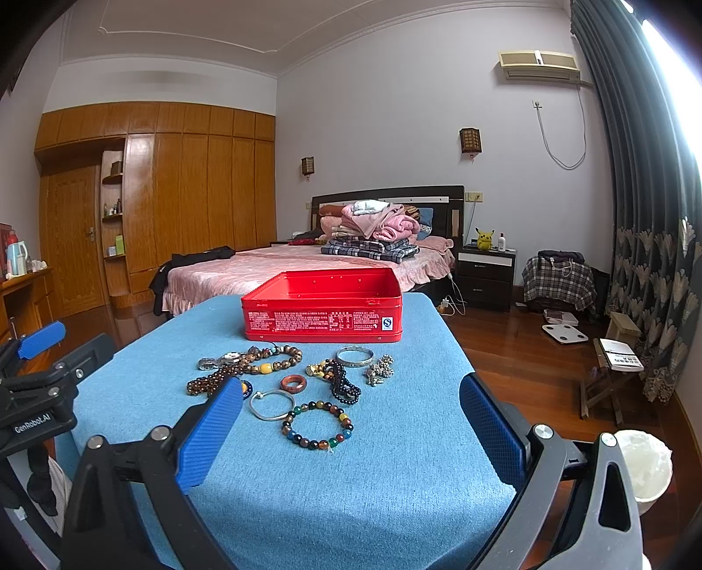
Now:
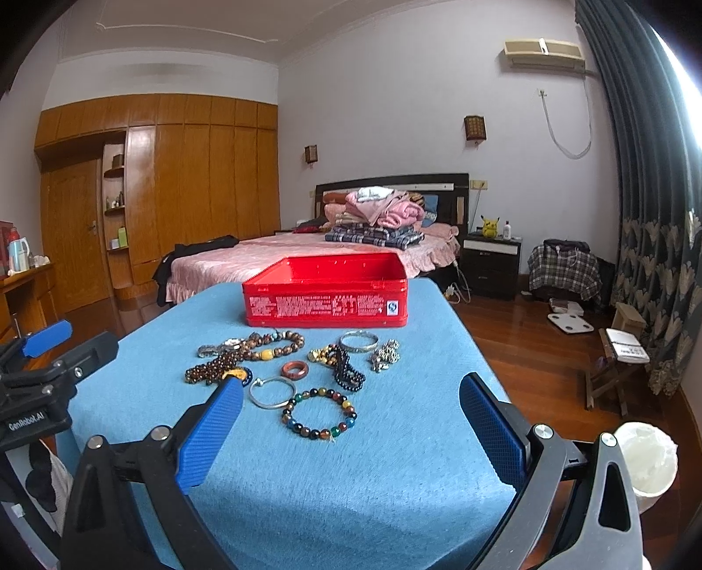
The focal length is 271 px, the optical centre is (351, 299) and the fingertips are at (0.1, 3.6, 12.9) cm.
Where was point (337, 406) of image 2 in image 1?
[335, 418]
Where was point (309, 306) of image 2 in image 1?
[306, 322]
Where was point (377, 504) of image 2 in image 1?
[373, 509]
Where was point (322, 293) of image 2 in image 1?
[319, 309]
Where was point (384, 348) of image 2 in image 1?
[379, 363]
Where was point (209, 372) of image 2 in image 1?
[210, 385]
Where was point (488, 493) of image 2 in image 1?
[478, 500]
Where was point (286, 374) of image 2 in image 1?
[285, 387]
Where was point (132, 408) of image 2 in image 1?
[133, 416]
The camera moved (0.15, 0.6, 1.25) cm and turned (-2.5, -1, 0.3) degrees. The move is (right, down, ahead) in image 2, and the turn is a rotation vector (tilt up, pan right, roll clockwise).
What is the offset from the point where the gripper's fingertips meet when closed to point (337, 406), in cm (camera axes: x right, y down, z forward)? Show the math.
Match in image 1: (335, 418)
Lens distortion: small
With the camera's turn undone = (335, 418) rotated by (2.5, 1, -0.3) degrees = (341, 404)
Parallax in x = 341 − 337 = 4 px, too small to triangulate
Depth ≈ 22.7 cm
Right of the camera ≈ -1.2 cm
Down from the camera ≈ 9.5 cm
From the fingertips = (right, down, depth) − fingertips = (-1.2, 9.5, 22.7) − (0.1, 3.6, 12.9) = (-1.3, 5.9, 9.8) cm
Would the fingertips close on that exact spot? no
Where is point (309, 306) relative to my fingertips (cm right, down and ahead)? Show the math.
Match in image 1: (306, 322)
Lens distortion: small
With the camera's turn undone = (306, 322) rotated by (2.5, 1, -0.3) degrees = (311, 310)
Parallax in y = 310 − 306 = 4 px, too small to triangulate
Depth ≈ 37.8 cm
Right of the camera = (x − centre x) × depth / focal length = (309 − 351) × 37.8 / 271 = -5.9 cm
Down from the camera = (y − centre y) × depth / focal length = (306 − 299) × 37.8 / 271 = 1.0 cm
From the fingertips = (right, down, depth) − fingertips = (-5.9, 1.0, 37.8) − (0.1, 3.6, 12.9) = (-6.0, -2.6, 24.9) cm
Would the fingertips close on that exact spot? no
